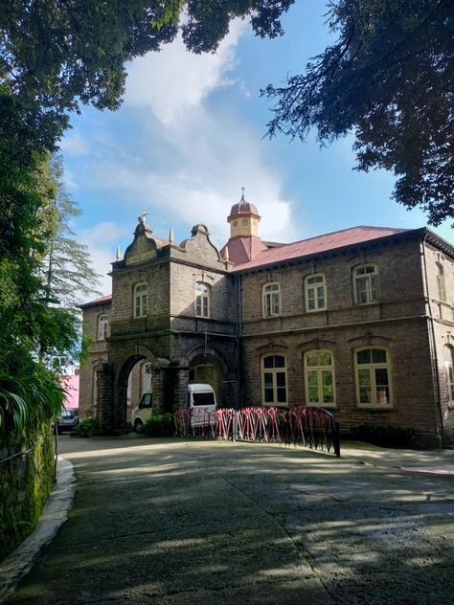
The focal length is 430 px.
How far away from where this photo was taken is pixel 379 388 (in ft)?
53.9

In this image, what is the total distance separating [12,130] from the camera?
27.5ft

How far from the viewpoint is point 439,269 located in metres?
17.4

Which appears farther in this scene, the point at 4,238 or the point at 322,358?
the point at 322,358

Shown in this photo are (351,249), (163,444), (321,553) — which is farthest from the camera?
(351,249)

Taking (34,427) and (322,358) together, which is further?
(322,358)

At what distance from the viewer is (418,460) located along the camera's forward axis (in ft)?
38.2

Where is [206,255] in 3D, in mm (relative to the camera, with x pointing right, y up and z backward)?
(-1000, 2303, -20844)

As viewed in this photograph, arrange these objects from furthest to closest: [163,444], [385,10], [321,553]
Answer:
1. [163,444]
2. [385,10]
3. [321,553]

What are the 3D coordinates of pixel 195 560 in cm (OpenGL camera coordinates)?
(-27, -225, -374)

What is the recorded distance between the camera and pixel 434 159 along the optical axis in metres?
7.95

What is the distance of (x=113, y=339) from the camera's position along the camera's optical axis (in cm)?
2094

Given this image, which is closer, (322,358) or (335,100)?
(335,100)

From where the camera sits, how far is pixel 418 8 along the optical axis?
641cm

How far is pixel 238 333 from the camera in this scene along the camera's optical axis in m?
21.1

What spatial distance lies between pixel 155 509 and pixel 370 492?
310 centimetres

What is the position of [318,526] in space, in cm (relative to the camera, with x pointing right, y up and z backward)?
(97, -239, -456)

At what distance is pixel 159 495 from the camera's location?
20.2 feet

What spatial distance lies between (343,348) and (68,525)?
14.2 meters

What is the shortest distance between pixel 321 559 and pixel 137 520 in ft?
7.42

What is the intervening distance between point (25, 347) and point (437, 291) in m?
15.3

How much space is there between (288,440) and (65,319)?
8.20 metres

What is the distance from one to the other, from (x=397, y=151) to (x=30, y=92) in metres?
7.20
